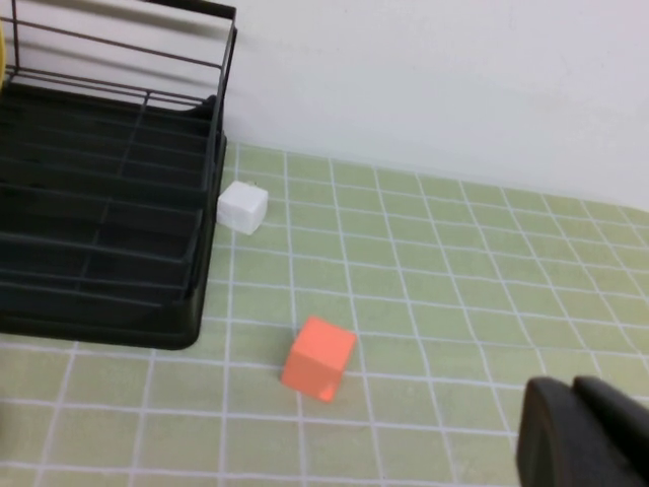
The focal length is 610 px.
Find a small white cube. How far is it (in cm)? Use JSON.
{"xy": [241, 207], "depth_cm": 55.8}
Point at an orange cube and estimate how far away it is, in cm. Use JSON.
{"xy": [320, 350], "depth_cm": 42.9}
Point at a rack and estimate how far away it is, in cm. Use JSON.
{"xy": [112, 162], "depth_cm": 56.8}
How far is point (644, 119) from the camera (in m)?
0.724
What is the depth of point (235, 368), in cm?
45.0
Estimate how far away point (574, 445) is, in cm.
9.1
